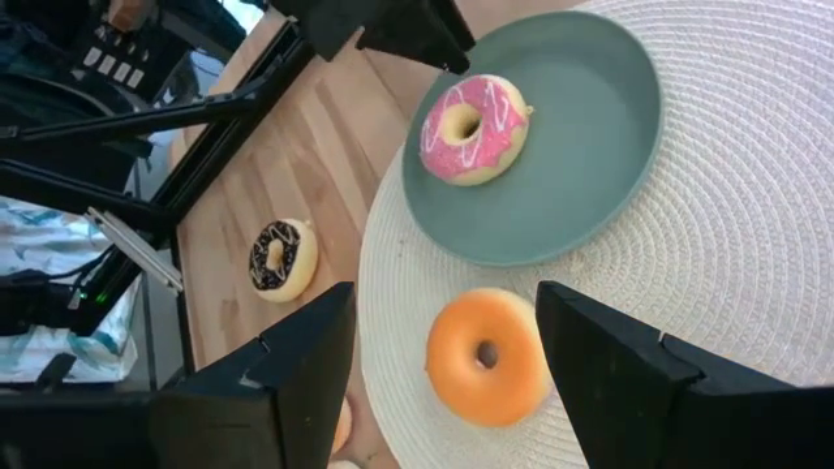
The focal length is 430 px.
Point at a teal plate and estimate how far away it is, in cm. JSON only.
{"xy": [587, 155], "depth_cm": 27.1}
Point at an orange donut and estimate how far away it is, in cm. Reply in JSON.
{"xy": [489, 355], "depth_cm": 25.6}
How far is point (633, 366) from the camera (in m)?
0.07
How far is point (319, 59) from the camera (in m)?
0.50
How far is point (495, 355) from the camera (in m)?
0.25
